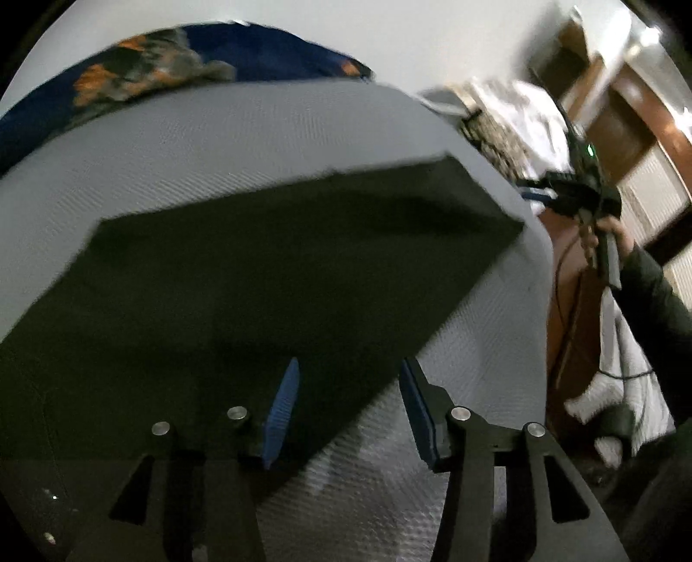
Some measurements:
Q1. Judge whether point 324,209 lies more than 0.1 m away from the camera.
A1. yes

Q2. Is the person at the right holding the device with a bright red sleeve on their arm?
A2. no, the sleeve is dark

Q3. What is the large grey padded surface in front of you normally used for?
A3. sleeping on

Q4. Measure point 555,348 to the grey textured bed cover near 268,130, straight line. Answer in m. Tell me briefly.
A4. Best guess: 1.591 m.

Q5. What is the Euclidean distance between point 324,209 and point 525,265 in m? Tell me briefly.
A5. 0.335 m

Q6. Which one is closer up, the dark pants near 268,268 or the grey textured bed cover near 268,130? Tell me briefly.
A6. the dark pants

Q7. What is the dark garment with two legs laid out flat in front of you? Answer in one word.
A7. pants

